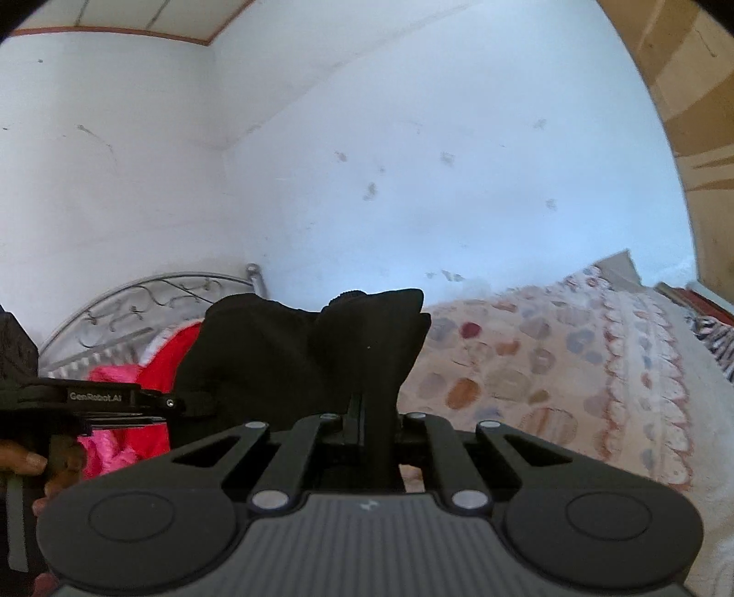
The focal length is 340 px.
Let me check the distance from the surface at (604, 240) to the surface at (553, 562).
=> 4.7 feet or so.
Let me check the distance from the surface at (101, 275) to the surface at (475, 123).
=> 6.2 feet or so.
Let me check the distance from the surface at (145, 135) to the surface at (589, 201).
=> 7.8 feet or so.
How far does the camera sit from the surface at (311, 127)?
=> 5.4 feet from the camera.
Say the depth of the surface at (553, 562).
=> The depth is 0.1 feet.
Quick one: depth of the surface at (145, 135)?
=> Estimated at 4.9 feet.
